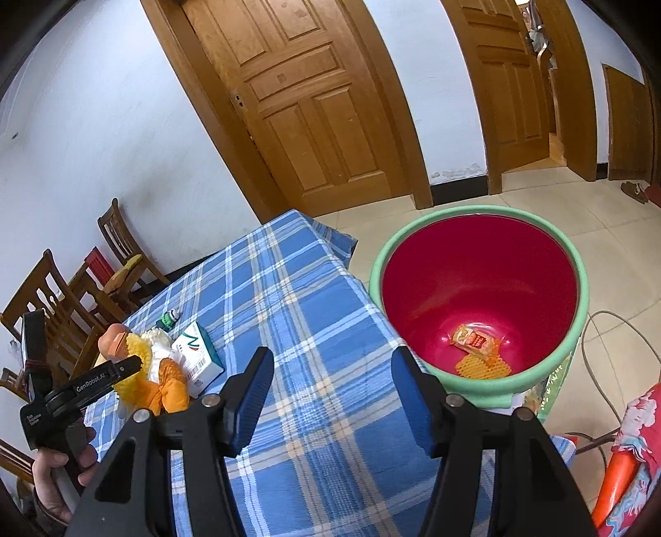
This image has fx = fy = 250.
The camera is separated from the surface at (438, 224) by 309 millimetres.
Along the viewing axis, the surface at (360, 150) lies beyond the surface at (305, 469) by 1155 millimetres.
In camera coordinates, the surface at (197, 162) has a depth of 1164 millimetres.
